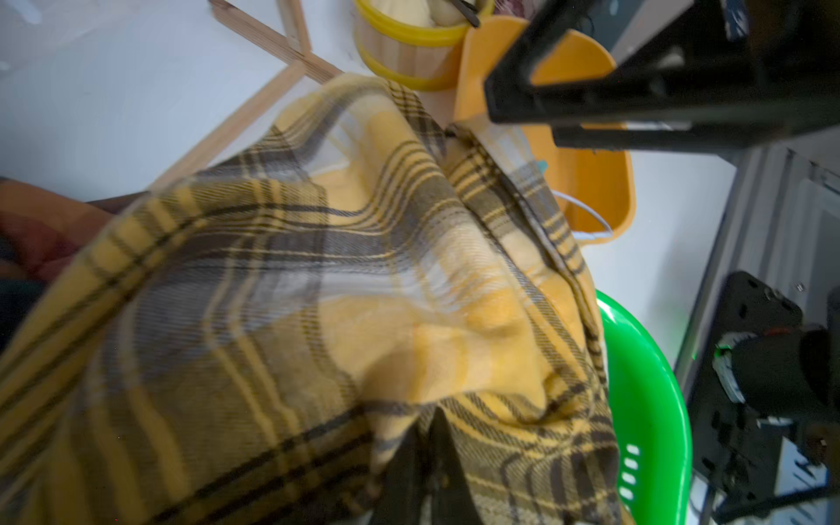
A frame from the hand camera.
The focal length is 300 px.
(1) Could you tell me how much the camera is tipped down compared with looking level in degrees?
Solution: About 69°.
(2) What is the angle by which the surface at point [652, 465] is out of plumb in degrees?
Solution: About 34°.
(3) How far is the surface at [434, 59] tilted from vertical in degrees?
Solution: About 9°.
